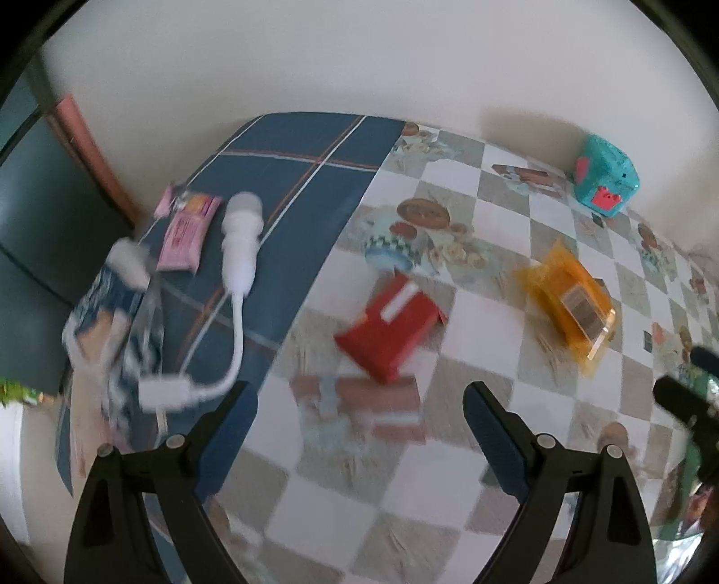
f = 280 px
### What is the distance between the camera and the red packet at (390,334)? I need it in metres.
0.181 metres.

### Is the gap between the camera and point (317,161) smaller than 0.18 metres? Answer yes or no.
No.

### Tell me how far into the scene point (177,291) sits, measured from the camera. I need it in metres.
0.239 metres.

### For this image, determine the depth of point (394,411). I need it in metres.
0.183 metres.

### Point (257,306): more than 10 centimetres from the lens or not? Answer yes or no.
Yes.

